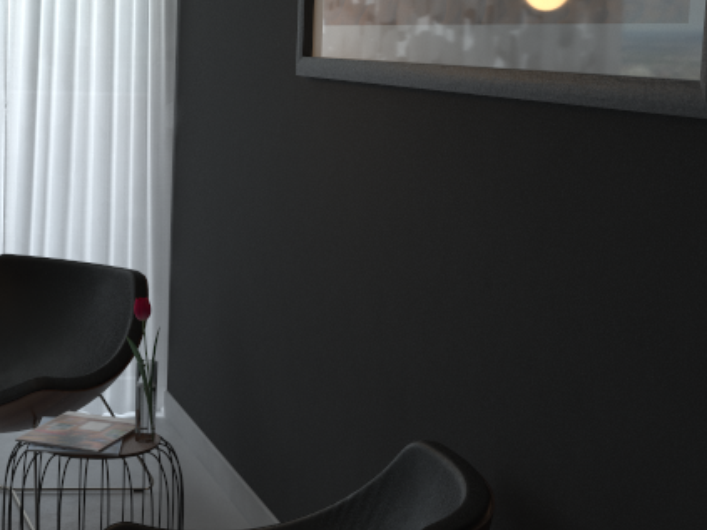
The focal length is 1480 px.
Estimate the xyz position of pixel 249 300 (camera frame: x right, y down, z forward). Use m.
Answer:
(-0.31, 0.10, 4.42)

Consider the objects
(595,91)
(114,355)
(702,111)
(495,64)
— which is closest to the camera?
(702,111)

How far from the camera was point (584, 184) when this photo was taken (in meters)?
2.46

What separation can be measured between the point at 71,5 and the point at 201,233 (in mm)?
965

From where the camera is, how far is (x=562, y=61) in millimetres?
2513

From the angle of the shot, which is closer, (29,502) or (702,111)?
(702,111)

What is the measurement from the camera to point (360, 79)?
3.38m

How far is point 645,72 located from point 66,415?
2.01 meters

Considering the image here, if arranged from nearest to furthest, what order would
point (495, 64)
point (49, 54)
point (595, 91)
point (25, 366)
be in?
point (595, 91)
point (495, 64)
point (25, 366)
point (49, 54)

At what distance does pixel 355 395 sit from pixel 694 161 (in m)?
1.51

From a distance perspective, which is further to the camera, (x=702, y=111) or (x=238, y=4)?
(x=238, y=4)

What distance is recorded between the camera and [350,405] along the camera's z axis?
11.6ft

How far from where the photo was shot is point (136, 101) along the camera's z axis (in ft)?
17.6

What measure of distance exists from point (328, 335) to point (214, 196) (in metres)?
1.26

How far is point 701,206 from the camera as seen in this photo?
2.14 metres

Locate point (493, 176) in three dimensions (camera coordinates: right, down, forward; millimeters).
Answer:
(255, -164, 2783)

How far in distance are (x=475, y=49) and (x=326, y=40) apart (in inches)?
35.9

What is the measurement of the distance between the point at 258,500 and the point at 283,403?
385mm

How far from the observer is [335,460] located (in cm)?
366

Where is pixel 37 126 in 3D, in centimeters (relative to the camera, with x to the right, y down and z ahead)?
(-115, -51, 528)

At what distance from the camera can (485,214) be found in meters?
2.82

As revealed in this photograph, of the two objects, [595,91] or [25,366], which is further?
[25,366]

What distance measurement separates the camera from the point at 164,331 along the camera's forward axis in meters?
5.52
